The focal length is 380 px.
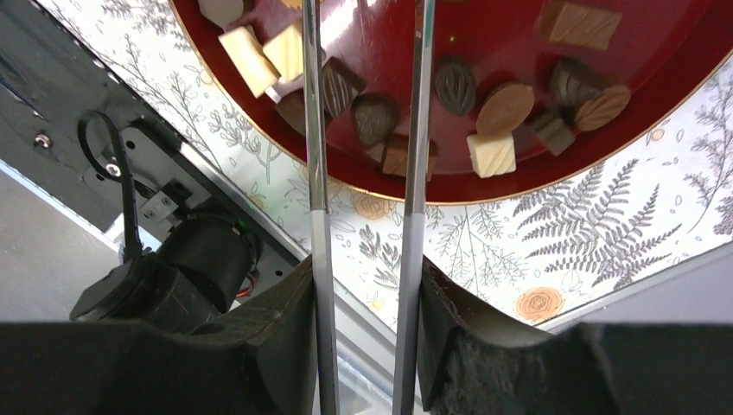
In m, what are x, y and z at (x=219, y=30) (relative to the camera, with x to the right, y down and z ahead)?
(-0.083, -0.101, 0.206)

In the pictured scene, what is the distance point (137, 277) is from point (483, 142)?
0.205 m

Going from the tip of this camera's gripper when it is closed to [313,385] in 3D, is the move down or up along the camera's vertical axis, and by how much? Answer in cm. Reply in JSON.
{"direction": "down", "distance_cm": 3.3}

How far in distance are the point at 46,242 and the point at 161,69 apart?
0.644 ft

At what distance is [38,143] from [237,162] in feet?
0.440

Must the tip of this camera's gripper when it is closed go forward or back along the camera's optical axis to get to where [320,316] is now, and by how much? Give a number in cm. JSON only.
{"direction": "back", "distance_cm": 3.5}

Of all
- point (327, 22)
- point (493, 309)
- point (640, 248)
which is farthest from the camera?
point (640, 248)

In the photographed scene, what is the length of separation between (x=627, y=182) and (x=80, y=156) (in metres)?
0.385

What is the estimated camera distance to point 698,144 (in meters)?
0.242

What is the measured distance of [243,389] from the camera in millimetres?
57

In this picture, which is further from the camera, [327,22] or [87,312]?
[327,22]

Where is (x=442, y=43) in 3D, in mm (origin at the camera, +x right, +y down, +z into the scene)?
(42, -97, 214)

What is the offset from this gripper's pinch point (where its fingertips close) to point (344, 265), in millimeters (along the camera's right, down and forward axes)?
(-20, 27, 162)

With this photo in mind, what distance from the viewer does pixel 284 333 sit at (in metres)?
0.074

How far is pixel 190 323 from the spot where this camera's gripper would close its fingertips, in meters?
0.100

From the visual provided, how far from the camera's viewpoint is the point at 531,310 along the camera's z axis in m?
0.328

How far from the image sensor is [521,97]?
21.0 centimetres

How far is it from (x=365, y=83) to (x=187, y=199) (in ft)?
0.514

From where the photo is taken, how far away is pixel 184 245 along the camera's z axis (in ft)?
0.786

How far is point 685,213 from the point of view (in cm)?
26.9

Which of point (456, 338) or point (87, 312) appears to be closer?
point (456, 338)

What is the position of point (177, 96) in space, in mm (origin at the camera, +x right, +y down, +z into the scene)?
(-125, -75, 241)

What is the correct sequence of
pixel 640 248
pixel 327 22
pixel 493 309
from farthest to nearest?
1. pixel 640 248
2. pixel 327 22
3. pixel 493 309

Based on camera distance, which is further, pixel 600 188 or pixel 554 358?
pixel 600 188

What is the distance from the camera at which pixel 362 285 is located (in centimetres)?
32.2

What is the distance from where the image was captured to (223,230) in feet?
0.868

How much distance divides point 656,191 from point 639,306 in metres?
0.141
